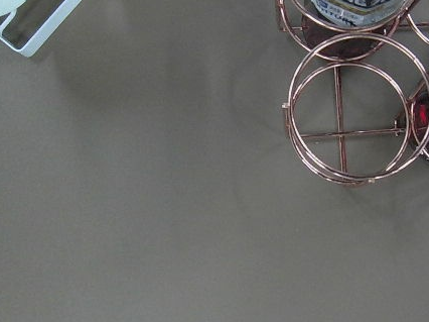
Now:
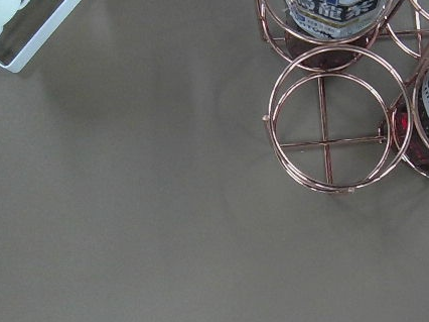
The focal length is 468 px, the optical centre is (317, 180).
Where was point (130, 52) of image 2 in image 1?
[145, 38]
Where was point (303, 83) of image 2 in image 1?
[321, 72]
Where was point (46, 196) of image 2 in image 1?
[58, 182]
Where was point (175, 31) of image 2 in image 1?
[191, 18]
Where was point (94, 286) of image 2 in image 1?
[104, 273]
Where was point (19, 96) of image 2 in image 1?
[32, 80]
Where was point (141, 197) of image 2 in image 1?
[153, 185]
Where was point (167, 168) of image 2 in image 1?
[180, 156]
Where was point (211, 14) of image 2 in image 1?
[228, 1]
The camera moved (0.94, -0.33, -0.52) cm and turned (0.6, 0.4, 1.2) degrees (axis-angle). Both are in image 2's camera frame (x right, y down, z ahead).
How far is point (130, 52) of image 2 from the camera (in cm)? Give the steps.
Match in image 1: (145, 38)
Lens distortion: small
With the camera's turn undone = (145, 38) rotated by (-0.6, -0.4, -1.2) degrees = (139, 47)
Disparity in x = 139 - 130 = 9 px, too small to triangulate
Estimated depth ≈ 39.4 cm
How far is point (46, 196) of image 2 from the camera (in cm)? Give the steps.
Match in image 1: (58, 182)
Lens distortion: small
With the camera's turn undone = (58, 182) rotated by (-0.6, -0.4, -1.2) degrees = (54, 192)
Disparity in x = 54 - 46 = 8 px, too small to triangulate
Estimated depth ≈ 38.2 cm
